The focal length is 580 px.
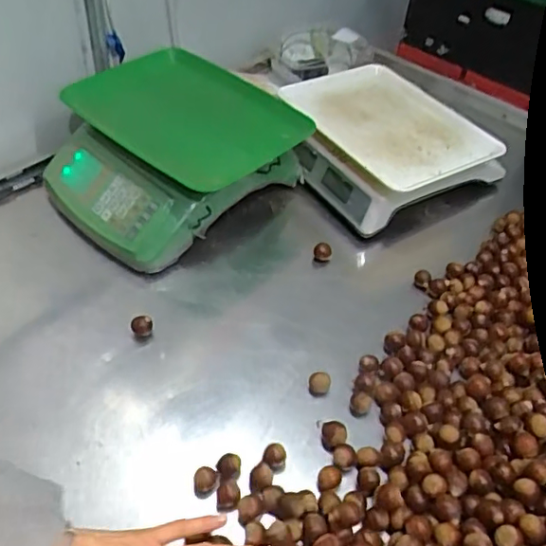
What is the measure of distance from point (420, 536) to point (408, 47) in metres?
1.392

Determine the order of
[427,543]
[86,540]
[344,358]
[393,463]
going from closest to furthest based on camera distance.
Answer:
[86,540] → [427,543] → [393,463] → [344,358]

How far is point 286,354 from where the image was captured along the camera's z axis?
0.650m

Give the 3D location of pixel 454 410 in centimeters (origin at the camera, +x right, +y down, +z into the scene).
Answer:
(18.6, 14.1, 59.2)

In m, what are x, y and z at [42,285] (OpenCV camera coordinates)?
(-0.278, 0.015, 0.697)

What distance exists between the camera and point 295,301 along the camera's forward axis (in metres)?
0.710

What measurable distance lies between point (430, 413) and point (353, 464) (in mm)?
100

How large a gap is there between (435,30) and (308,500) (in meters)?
1.364

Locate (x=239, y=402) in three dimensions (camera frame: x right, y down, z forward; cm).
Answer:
(-3.5, 13.4, 59.9)

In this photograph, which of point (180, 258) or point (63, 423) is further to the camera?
point (180, 258)

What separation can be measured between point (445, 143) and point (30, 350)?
2.000 feet

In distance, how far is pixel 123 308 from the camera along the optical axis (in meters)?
0.669

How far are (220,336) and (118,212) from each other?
20.6cm

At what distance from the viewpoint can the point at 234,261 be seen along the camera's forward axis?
0.750 meters

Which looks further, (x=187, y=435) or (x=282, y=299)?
(x=282, y=299)

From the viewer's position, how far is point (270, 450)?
1.794 feet

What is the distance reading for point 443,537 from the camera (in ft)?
1.603

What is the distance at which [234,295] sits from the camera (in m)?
0.719

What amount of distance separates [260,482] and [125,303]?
0.269 m

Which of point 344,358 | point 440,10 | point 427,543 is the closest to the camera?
point 427,543

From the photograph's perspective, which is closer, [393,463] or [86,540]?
[86,540]

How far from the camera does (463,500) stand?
0.511 meters

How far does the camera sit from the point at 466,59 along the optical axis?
1557 millimetres
